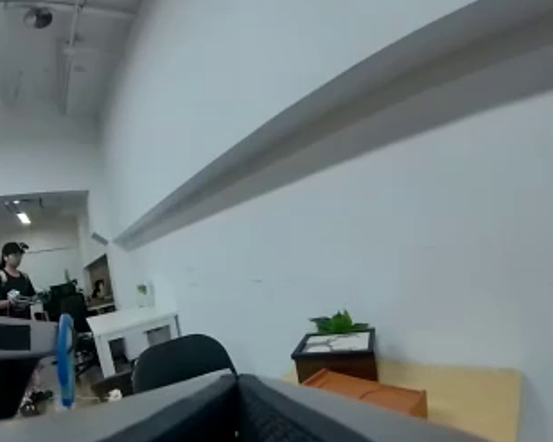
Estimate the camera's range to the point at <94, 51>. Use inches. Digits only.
83.9
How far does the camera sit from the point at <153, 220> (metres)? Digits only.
2.005
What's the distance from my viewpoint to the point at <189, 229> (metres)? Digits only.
1.613
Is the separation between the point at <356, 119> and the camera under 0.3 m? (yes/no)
no
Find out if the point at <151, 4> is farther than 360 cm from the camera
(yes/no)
no
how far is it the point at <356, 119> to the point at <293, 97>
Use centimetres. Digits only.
19.7
